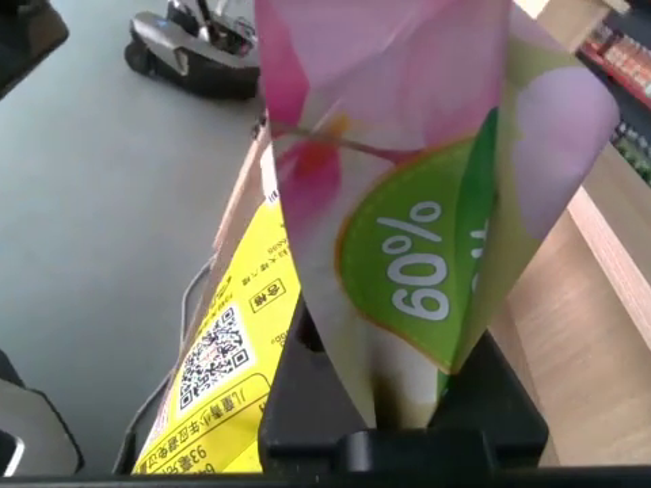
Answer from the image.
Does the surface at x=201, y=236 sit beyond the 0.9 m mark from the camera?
Yes.

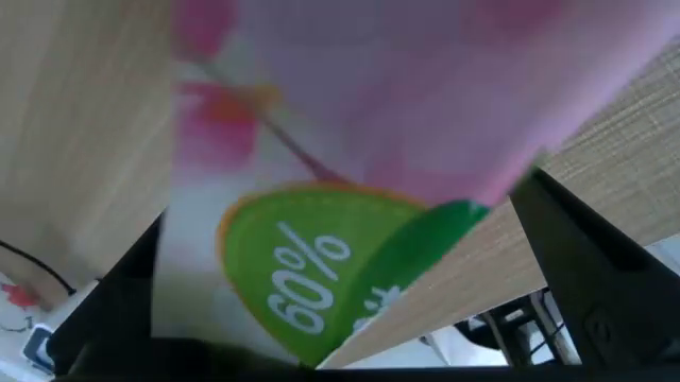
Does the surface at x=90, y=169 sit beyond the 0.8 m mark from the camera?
No.

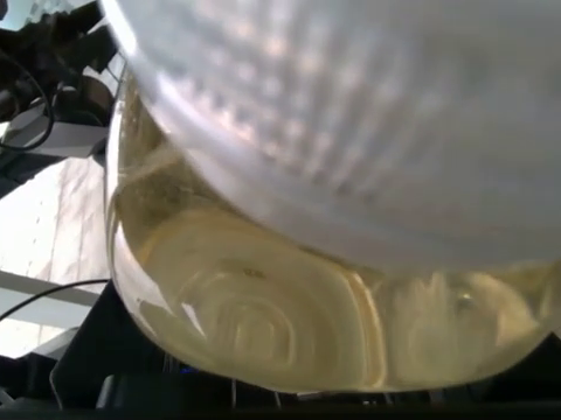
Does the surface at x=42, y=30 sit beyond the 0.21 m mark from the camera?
Yes.

